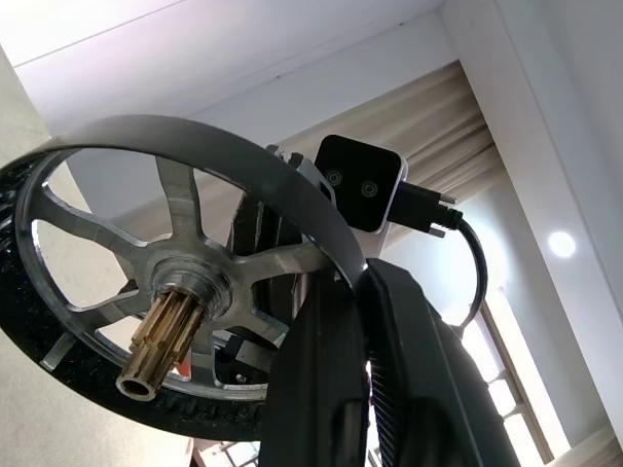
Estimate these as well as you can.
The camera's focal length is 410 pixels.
### Work out how far the spoked rotor at column 179, row 285 is from the camera's viewpoint. Tell me briefly.
Estimated at 9.9 centimeters.

